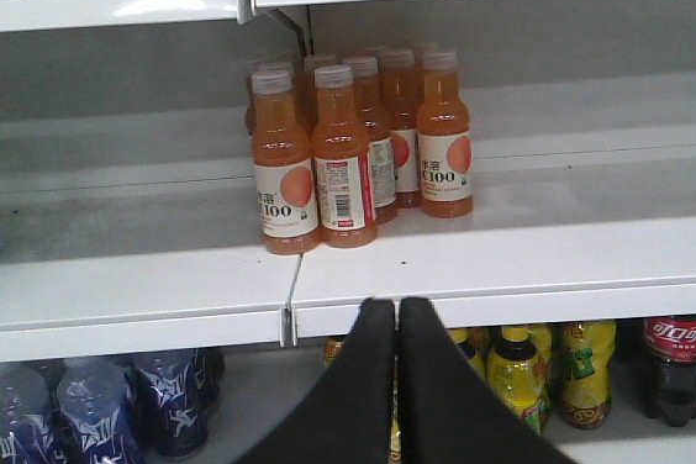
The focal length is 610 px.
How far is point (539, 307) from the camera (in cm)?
57.6
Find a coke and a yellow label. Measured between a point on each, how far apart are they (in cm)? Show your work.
Coke: at (675, 339), depth ≈ 75.1 cm
Yellow label: at (588, 339), depth ≈ 75.5 cm
Offset in the image plane ≈ 10.5 cm
Depth offset = 75.5 − 75.1 = 0.4 cm
Distance = √(offset in the image plane² + depth offset²) = √(10.5² + 0.4²) = 10.5 cm
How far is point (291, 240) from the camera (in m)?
0.67
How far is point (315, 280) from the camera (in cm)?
61.9
